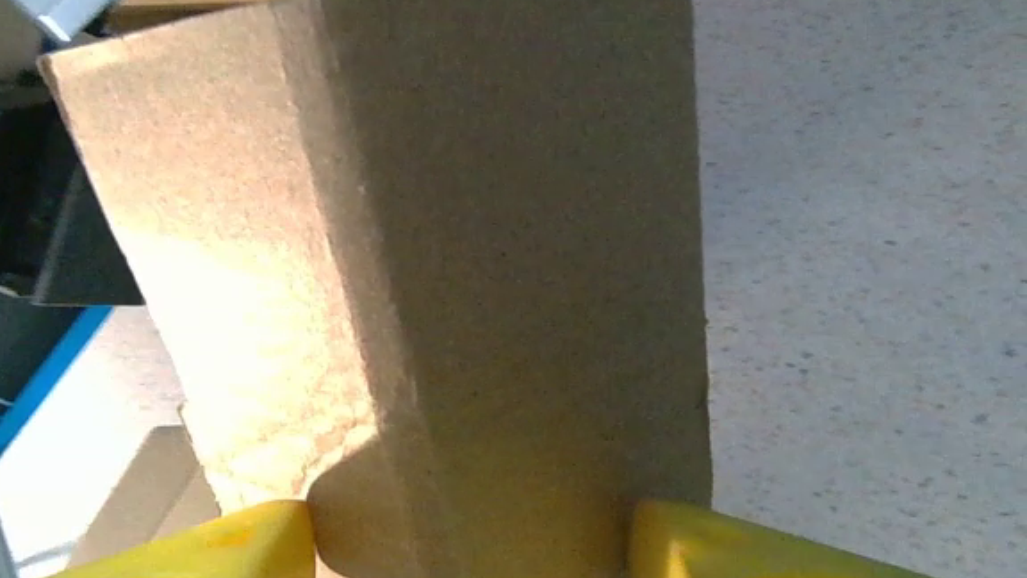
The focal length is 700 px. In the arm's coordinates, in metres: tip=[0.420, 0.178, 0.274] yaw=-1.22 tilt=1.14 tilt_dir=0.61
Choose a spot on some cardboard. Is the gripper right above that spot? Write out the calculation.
Cardboard: pixel (394, 179)
Going straight down, the gripper lands at: (469, 535)
Error right in the image: about 0.017 m (as if seen from straight overhead; perspective puts the point's pixel left of the landing spot)
Error up in the image: about 0.021 m
Image right, in the arm's axes = (cos(yaw), sin(yaw)) = (cos(-1.22), sin(-1.22)) = (0.344, -0.939)
Image up, in the arm's axes = (-sin(yaw), cos(yaw)) = (0.939, 0.344)
Move = error right * image right + error up * image up = 0.017 * (0.344, -0.939) + 0.021 * (0.939, 0.344) = (0.026, -0.009) m
Target = tip + move = (0.420, 0.178) + (0.026, -0.009) = (0.446, 0.169) m
Length of the move = sqrt(0.026^2 + (-0.009)^2) = 0.028 m
Lined up (within 0.02 m)? 0.028 >= 0.02, so no
